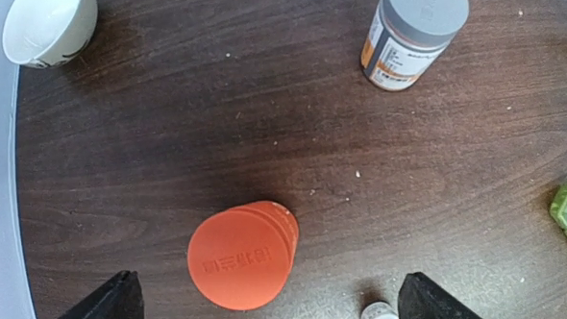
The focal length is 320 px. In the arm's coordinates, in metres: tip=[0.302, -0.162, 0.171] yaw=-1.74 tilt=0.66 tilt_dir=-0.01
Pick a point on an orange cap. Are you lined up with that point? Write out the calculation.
Orange cap: pixel (243, 247)
Going straight down, the gripper lands at: (285, 264)
Offset right in the image ≈ -0.021 m
Offset up in the image ≈ 0.008 m
Image right, in the arm's axes = (cos(yaw), sin(yaw)) = (cos(-1.74), sin(-1.74)) = (-0.168, -0.986)
Image up, in the arm's axes = (-sin(yaw), cos(yaw)) = (0.986, -0.168)
Move = offset right * image right + offset up * image up = -0.021 * (-0.168, -0.986) + 0.008 * (0.986, -0.168) = (0.011, 0.019) m
New position = tip + move = (0.302, -0.162) + (0.011, 0.019) = (0.313, -0.143) m
Distance to move = sqrt(0.011^2 + 0.019^2) = 0.022 m
Lined up (within 0.02 m)? 0.022 >= 0.02, so no
